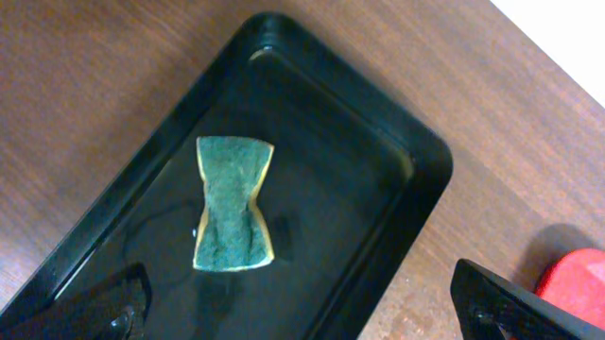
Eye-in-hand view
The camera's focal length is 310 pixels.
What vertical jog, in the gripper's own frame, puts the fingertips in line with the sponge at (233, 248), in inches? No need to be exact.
Down by 3 in
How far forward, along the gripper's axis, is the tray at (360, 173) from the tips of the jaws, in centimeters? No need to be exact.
Approximately 16 cm
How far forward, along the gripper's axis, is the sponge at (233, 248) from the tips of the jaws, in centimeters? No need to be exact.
Approximately 9 cm
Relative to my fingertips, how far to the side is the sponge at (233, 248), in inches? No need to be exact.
Left by 2 in
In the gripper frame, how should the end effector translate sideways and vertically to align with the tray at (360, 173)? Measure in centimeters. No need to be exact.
Right by 5 cm; down by 4 cm
